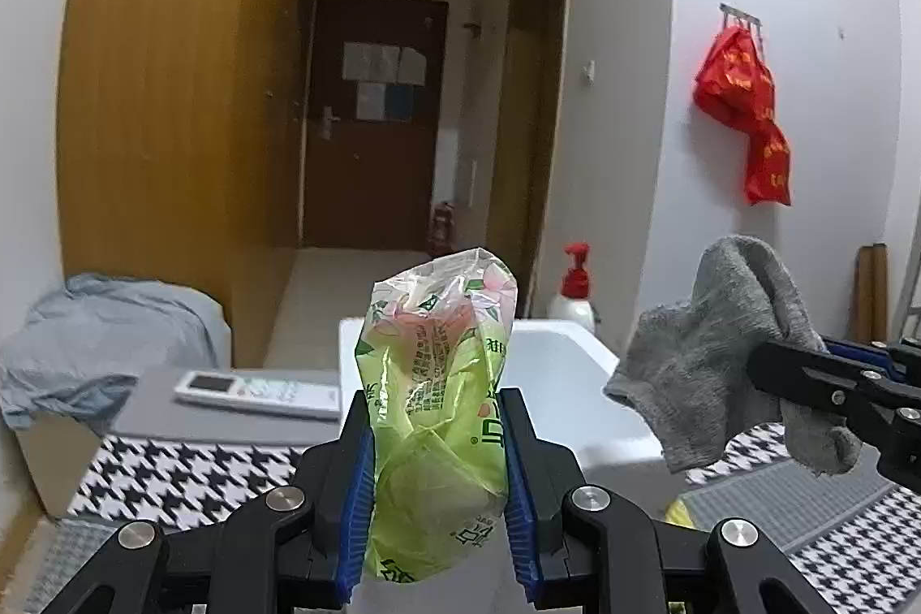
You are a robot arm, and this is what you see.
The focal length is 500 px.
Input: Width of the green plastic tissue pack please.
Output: 2.9 cm
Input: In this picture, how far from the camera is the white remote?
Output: About 49.9 cm.
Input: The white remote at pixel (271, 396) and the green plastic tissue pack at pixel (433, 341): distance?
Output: Around 43.2 cm.
